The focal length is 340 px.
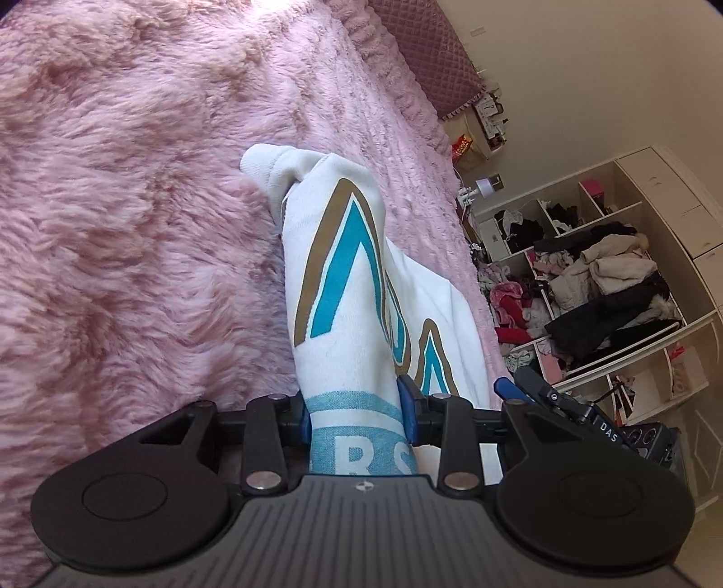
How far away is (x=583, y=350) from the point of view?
1796 mm

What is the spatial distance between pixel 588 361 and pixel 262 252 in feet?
7.462

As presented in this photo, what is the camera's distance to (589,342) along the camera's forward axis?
70.36 inches

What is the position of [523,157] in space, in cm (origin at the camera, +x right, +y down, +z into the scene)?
(128.1, -115.4, 231.1)

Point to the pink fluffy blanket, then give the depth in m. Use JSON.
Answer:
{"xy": [136, 226], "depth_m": 0.085}

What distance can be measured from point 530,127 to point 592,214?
0.982 meters

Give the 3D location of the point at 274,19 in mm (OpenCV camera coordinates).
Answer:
(-105, -335, 287)

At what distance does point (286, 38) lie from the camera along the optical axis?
30.0 centimetres

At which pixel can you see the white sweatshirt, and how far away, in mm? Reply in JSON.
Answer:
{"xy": [344, 290], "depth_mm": 125}

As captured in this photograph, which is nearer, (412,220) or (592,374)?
(412,220)

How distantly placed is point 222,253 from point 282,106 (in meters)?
0.152

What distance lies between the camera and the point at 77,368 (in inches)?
2.28

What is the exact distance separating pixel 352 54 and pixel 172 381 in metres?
1.091

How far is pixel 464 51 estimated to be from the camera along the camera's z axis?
1525mm

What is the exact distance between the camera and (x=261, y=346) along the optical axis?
0.405 feet

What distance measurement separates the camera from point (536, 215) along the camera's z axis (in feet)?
8.946

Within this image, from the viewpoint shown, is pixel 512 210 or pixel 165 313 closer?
pixel 165 313

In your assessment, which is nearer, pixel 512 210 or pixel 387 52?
pixel 387 52

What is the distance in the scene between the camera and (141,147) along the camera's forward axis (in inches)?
3.63
